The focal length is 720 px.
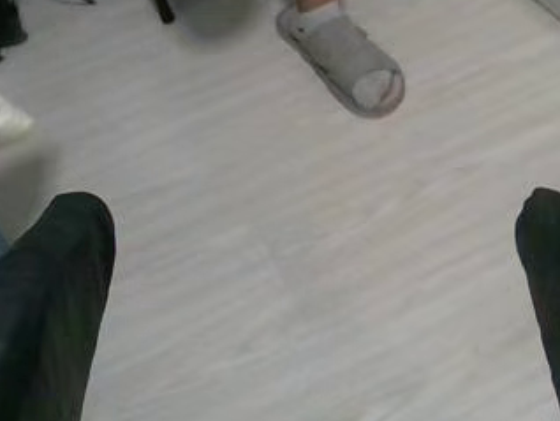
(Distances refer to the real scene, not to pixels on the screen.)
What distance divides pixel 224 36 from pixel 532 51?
18.72 inches

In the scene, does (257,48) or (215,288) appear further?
(257,48)

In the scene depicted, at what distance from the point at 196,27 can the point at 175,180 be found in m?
0.314

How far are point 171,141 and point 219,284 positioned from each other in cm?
24.9

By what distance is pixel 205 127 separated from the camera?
3.460ft

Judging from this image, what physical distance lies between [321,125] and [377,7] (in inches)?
10.32

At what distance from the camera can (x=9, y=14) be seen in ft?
3.833

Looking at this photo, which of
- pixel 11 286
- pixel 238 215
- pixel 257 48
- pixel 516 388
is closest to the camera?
pixel 11 286

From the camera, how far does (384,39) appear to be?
3.664ft

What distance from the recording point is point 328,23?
41.08 inches

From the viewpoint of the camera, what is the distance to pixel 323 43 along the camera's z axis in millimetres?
1042

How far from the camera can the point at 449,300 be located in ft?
2.836

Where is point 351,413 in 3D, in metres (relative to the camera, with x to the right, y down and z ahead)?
(0.075, 0.214, 0.803)

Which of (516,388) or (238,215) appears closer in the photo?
(516,388)

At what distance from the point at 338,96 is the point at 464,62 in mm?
195

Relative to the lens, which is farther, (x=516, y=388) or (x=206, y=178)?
(x=206, y=178)

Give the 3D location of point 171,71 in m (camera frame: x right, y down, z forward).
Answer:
(-0.172, -0.220, 1.129)

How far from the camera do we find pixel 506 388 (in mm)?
800

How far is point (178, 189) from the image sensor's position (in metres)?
0.995

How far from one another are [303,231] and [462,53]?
1.259 feet

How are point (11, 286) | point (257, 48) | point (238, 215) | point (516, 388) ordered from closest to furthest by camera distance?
point (11, 286), point (516, 388), point (238, 215), point (257, 48)

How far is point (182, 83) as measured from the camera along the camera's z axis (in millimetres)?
1111

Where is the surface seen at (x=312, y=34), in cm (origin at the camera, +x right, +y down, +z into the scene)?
(4.7, -25.9, 105.3)
